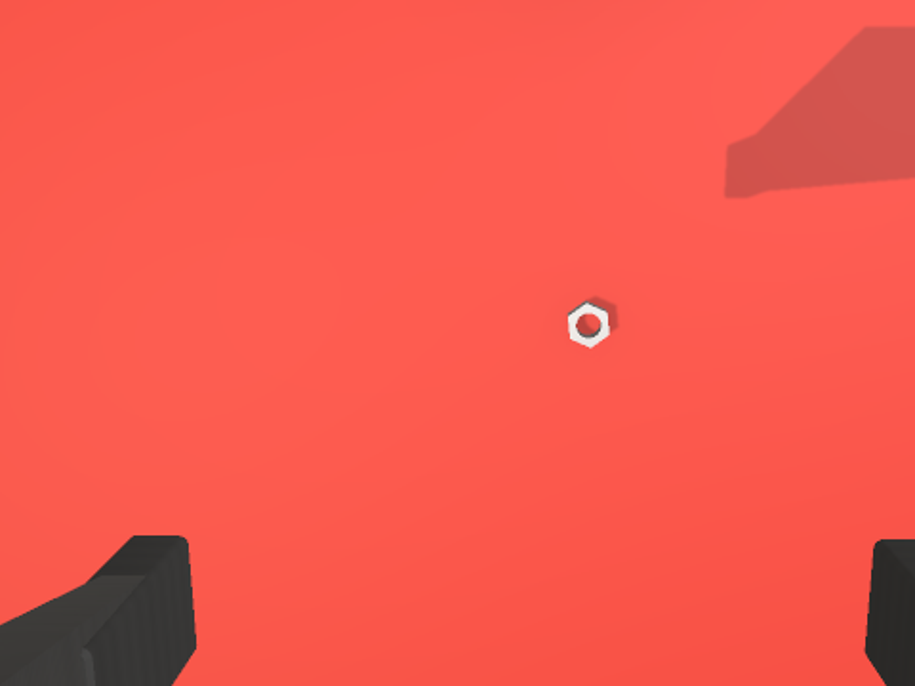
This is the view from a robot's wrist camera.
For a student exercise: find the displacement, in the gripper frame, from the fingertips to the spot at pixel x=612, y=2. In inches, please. 1.0 to the right, 3.7 up, 8.1 forward
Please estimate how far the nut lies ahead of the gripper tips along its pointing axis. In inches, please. 7.7
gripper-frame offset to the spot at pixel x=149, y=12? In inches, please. 4.8 to the left, 3.6 up, 8.2 forward
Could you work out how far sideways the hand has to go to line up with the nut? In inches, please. 0.9 to the right
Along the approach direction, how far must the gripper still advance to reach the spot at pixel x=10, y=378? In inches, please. 8.1
